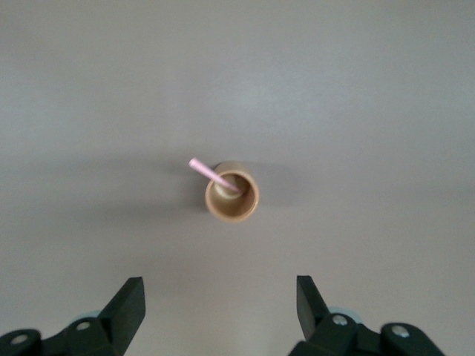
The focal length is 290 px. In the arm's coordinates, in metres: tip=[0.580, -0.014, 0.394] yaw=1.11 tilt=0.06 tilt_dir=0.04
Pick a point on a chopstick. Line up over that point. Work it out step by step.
Chopstick: pixel (214, 175)
Where the gripper would land: (224, 184)
Error right in the image: about -0.013 m
Error up in the image: about 0.024 m
Image right, in the arm's axes = (cos(yaw), sin(yaw)) = (cos(1.11), sin(1.11)) = (0.445, 0.896)
Image up, in the arm's axes = (-sin(yaw), cos(yaw)) = (-0.896, 0.445)
Move = error right * image right + error up * image up = -0.013 * (0.445, 0.896) + 0.024 * (-0.896, 0.445) = (-0.027, -0.001) m
Target = tip + move = (0.580, -0.014) + (-0.027, -0.001) = (0.553, -0.015) m
Distance to move = sqrt((-0.027)^2 + (-0.001)^2) = 0.027 m
Already lined up (within 0.02 m)? 0.027 >= 0.02, so no
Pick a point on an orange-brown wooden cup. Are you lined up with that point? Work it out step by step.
Orange-brown wooden cup: pixel (232, 196)
Where the gripper would land: (224, 184)
Error right in the image: about 0.013 m
Error up in the image: about -0.038 m
Image right, in the arm's axes = (cos(yaw), sin(yaw)) = (cos(1.11), sin(1.11)) = (0.445, 0.896)
Image up, in the arm's axes = (-sin(yaw), cos(yaw)) = (-0.896, 0.445)
Move = error right * image right + error up * image up = 0.013 * (0.445, 0.896) + (-0.038) * (-0.896, 0.445) = (0.040, -0.005) m
Target = tip + move = (0.580, -0.014) + (0.040, -0.005) = (0.620, -0.019) m
Distance to move = sqrt(0.040^2 + (-0.005)^2) = 0.040 m
Lined up (within 0.02 m)? 0.040 >= 0.02, so no
